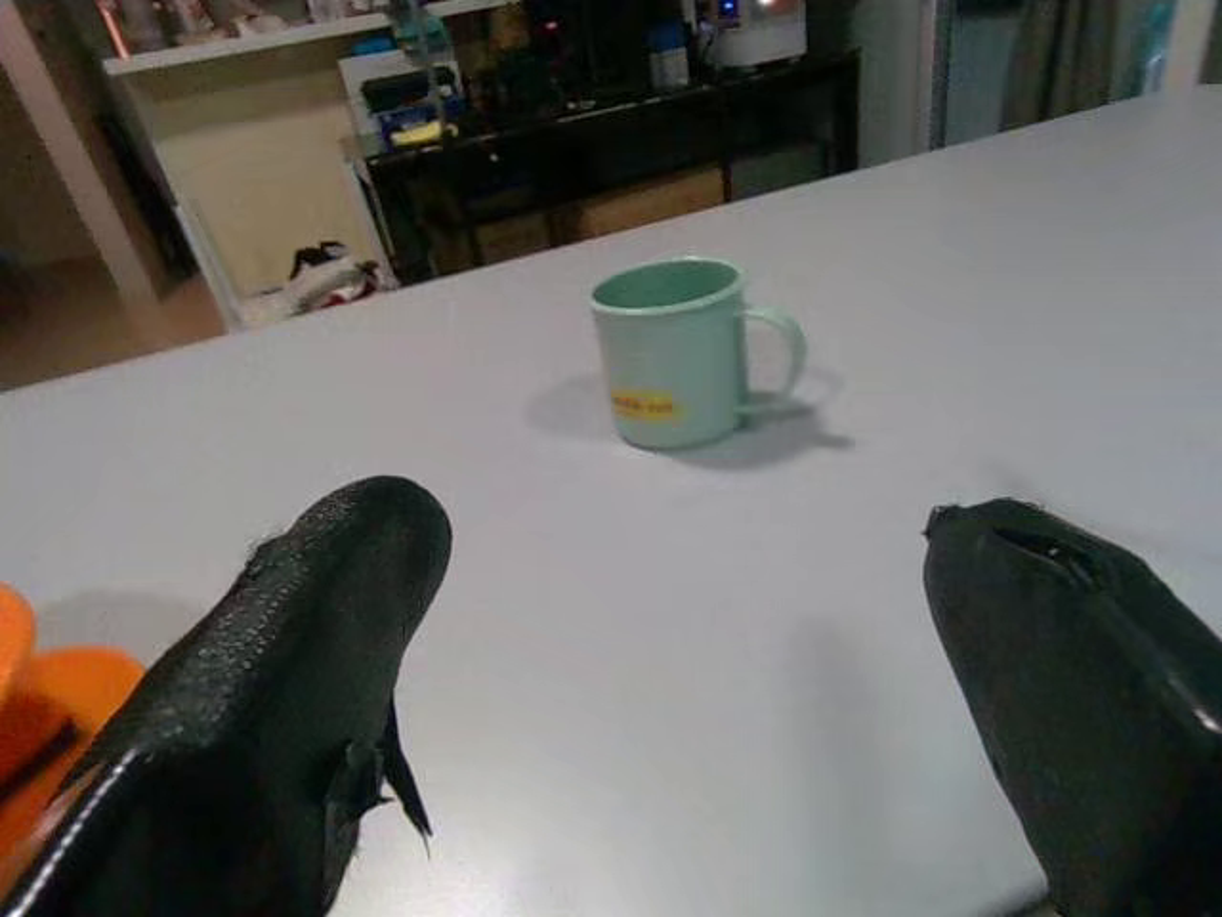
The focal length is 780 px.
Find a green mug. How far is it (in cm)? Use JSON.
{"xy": [671, 354], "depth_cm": 35.5}
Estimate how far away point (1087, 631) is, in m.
0.069
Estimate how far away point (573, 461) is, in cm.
39.9
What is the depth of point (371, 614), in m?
0.077
